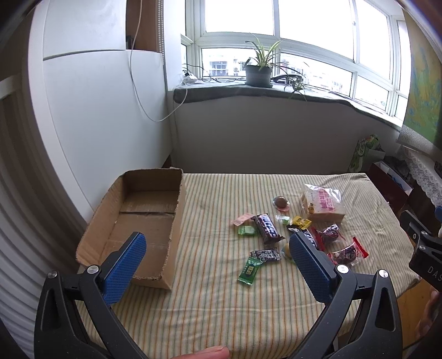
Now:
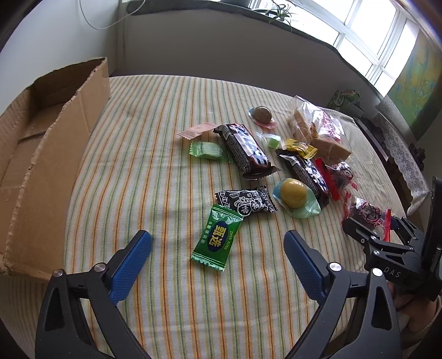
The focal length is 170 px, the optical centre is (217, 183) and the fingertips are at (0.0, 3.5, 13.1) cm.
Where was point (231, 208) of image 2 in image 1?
[257, 258]
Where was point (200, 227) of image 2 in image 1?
[242, 266]
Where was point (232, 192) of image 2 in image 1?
[258, 251]
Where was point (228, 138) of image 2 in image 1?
[257, 223]
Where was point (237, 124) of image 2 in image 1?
[262, 214]
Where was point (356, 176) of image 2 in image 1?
[353, 229]
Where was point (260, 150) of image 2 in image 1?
[274, 228]
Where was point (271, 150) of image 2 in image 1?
[284, 225]
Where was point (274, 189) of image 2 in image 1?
[282, 248]
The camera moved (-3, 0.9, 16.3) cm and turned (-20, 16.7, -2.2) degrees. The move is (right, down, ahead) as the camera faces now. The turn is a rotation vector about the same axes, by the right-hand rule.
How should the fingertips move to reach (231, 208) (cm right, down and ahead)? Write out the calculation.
Same point in image 1: (257, 258)
Lens distortion: too large to triangulate
Depth by eye ~ 13.4 cm
Right of the camera = (x - centre x) * depth / focal length = (231 - 217) * 13.4 / 170 = 1.1 cm
Down from the camera = (y - centre y) * depth / focal length = (208 - 183) * 13.4 / 170 = 2.0 cm
Offset = (right, down, depth) - fingertips = (1.1, 2.0, 13.4) - (0.0, 3.5, 13.1) = (1.1, -1.5, 0.3) cm
If I closed now, would that point be between the fingertips? maybe
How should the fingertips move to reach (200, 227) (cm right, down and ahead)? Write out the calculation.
Same point in image 1: (242, 266)
Lens distortion: too large to triangulate
Depth by eye ~ 12.3 cm
Right of the camera = (x - centre x) * depth / focal length = (200 - 217) * 12.3 / 170 = -1.2 cm
Down from the camera = (y - centre y) * depth / focal length = (227 - 183) * 12.3 / 170 = 3.2 cm
Offset = (right, down, depth) - fingertips = (-1.2, 3.2, 12.3) - (0.0, 3.5, 13.1) = (-1.2, -0.3, -0.8) cm
If I closed now, would that point be between the fingertips? yes
